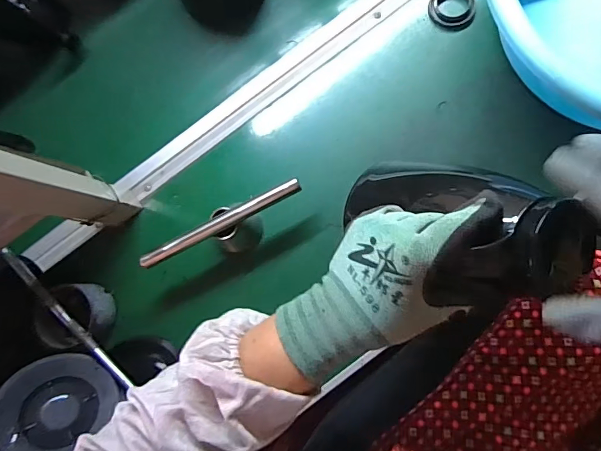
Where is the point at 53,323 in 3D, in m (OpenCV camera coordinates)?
(-0.283, 0.111, 0.540)

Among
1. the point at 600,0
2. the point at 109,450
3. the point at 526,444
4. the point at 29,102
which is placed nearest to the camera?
the point at 109,450

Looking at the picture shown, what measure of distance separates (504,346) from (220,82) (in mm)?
492

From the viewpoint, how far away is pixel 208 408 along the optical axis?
12.70 inches

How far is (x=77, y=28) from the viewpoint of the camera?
646 millimetres

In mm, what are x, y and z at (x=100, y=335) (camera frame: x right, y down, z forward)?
(-232, 126, 543)

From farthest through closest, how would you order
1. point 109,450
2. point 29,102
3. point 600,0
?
point 29,102, point 600,0, point 109,450

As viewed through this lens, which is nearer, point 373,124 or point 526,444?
point 526,444

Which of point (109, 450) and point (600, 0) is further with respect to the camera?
point (600, 0)

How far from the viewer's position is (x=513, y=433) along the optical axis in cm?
38.3

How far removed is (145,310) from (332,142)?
1.019 feet

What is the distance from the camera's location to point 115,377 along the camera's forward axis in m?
0.502

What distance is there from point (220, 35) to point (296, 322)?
1.455 ft

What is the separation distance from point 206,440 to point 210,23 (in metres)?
0.502

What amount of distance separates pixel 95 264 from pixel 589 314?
0.540 m

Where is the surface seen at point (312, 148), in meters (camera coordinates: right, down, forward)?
(0.017, -0.101, 0.562)

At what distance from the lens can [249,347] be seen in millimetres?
333

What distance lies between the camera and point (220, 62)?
614 mm

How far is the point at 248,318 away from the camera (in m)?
0.374

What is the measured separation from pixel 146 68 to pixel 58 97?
0.399 ft

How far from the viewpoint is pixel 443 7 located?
0.526 meters

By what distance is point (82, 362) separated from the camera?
20.32 inches

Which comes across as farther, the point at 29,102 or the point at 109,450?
the point at 29,102
